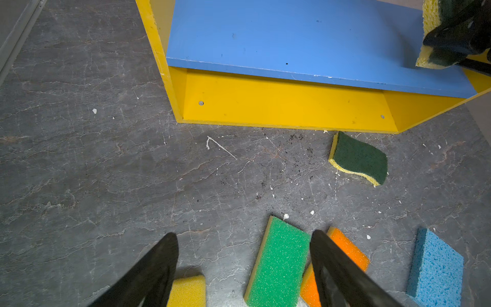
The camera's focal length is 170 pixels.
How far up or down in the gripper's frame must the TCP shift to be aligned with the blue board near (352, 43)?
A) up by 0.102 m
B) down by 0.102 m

A)

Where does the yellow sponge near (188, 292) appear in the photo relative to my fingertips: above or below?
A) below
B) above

A)

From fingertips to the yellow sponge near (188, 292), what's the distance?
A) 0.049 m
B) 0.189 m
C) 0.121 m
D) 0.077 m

B)

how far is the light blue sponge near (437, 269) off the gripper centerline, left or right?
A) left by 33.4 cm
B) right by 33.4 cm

B)

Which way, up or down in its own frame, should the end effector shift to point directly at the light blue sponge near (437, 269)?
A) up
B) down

B)

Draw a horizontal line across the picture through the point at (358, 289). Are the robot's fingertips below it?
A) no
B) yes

A)

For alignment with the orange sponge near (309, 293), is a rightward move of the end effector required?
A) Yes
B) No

A)

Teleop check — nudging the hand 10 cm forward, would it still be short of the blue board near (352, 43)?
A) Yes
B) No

A)

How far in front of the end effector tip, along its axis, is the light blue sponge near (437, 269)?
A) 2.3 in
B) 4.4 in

B)

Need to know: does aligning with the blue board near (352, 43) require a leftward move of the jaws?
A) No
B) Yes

A)

